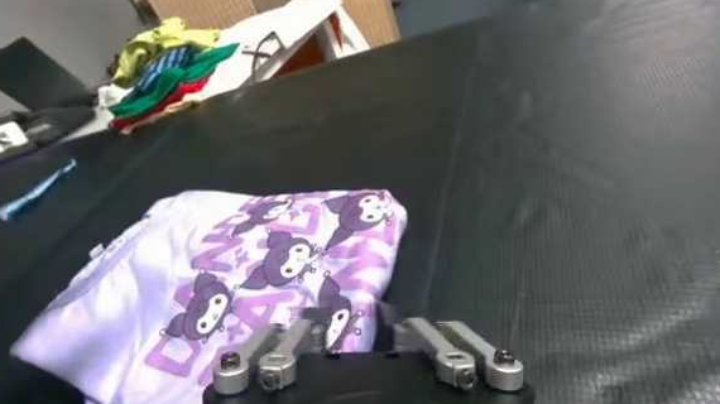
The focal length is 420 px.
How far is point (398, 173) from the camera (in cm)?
34.5
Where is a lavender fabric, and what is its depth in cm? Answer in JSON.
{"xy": [217, 268], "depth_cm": 27.7}
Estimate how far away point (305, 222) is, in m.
0.28
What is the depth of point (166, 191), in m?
0.54
